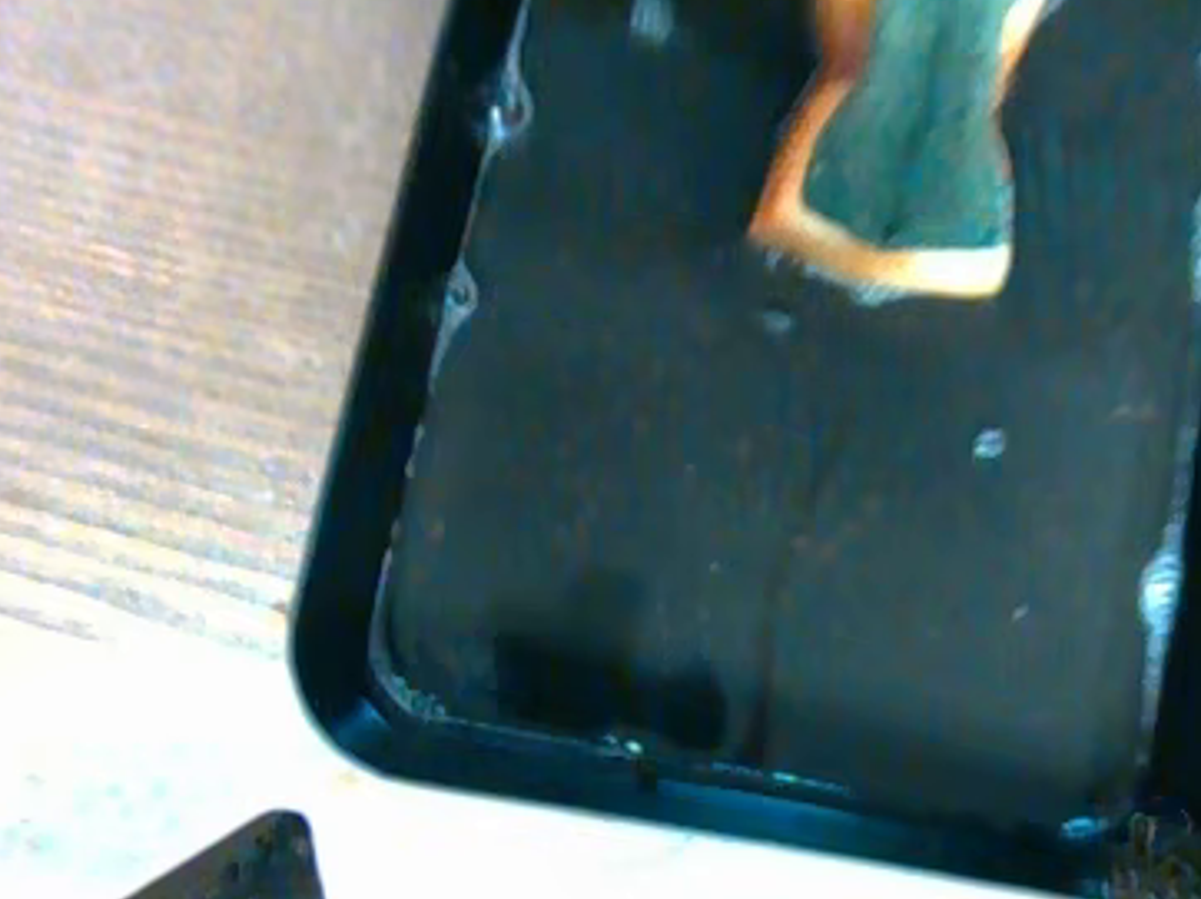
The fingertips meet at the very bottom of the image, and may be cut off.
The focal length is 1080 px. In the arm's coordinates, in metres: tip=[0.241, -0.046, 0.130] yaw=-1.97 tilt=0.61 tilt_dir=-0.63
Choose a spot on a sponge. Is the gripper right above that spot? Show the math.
Sponge: pixel (884, 207)
Going straight down, the gripper lands at: (609, 736)
Error right in the picture ≈ 0.051 m
Error up in the picture ≈ 0.108 m
Picture right, in the arm's axes = (cos(yaw), sin(yaw)) = (cos(-1.97), sin(-1.97)) = (-0.389, -0.921)
Picture up, in the arm's axes = (-sin(yaw), cos(yaw)) = (0.921, -0.389)
Move = error right · picture right + error up · picture up = 0.051 · (-0.389, -0.921) + 0.108 · (0.921, -0.389) = (0.080, -0.089) m
Goal = tip + move = (0.241, -0.046) + (0.080, -0.089) = (0.321, -0.135) m
Distance to move = √(0.080² + (-0.089)²) = 0.120 m
Lined up (within 0.02 m)? 0.120 ≥ 0.02, so no
